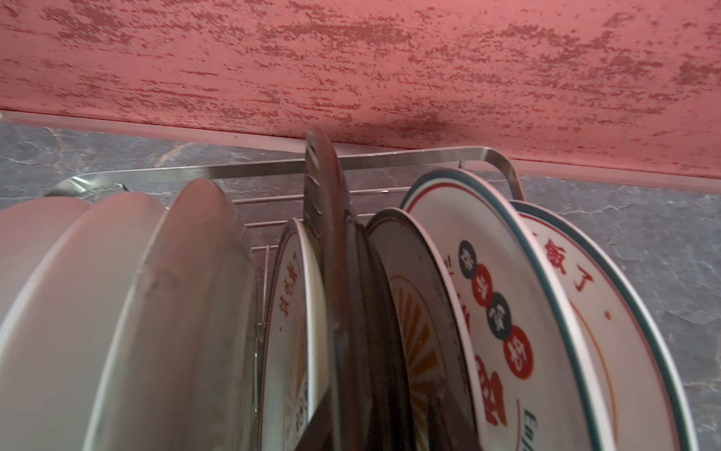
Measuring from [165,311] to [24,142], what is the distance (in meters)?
0.433

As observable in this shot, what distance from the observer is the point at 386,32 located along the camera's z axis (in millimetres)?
261

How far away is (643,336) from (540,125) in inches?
10.60

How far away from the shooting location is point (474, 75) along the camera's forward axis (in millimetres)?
285

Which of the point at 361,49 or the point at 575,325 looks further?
the point at 361,49

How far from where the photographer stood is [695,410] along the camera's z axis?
251mm

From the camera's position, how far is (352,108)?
340mm

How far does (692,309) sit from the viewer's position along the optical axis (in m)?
0.282

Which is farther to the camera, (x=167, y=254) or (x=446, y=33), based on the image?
(x=446, y=33)

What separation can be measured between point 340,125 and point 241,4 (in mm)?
140

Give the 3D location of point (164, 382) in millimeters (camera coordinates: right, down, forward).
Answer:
(-50, 38, 91)

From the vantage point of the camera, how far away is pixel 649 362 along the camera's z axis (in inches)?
4.26

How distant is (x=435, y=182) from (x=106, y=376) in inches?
5.48

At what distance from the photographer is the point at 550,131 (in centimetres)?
33.1

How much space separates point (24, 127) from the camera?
0.389 meters

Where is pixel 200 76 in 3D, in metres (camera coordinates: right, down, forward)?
(-0.157, -0.139, 0.333)

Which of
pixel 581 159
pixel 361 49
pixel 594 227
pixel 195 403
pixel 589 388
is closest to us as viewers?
pixel 589 388
